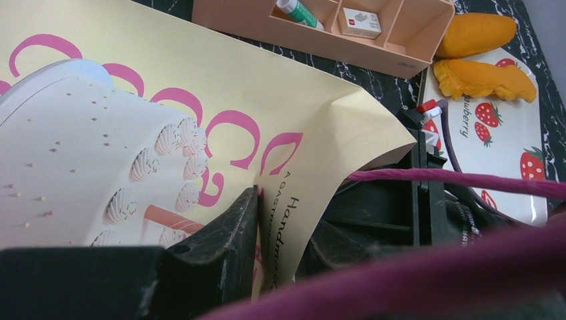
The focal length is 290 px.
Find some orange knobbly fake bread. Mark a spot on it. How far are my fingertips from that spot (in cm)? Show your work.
Where the fingertips would meet: at (274, 199), depth ≈ 14.9 cm
Orange knobbly fake bread: at (476, 79), depth ≈ 43.7 cm
Forward = object depth - fingertip depth = 43.7 - 14.9 = 28.8 cm
Right of the fingertips ≈ 30.7 cm
Down from the fingertips ≈ -14.6 cm
Straight-line distance = √(forward² + right² + down²) = √(28.8² + 30.7² + (-14.6)²) = 44.6 cm
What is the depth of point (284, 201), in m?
0.118
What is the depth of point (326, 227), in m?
0.096
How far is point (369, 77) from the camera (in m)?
0.410
